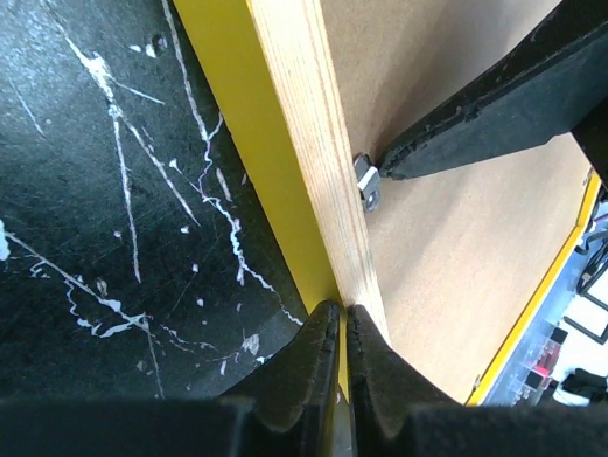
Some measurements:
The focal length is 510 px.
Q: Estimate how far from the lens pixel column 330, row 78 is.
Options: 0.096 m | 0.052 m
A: 0.096 m
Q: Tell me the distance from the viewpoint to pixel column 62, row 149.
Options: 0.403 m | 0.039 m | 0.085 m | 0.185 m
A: 0.085 m
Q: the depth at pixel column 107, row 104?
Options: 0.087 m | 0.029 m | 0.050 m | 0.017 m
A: 0.087 m
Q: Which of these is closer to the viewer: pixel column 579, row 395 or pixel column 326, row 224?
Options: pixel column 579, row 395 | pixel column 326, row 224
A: pixel column 326, row 224
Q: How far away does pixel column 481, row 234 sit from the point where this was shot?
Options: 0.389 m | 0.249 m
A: 0.249 m
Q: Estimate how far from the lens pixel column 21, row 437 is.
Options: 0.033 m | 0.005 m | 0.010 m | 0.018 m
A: 0.033 m
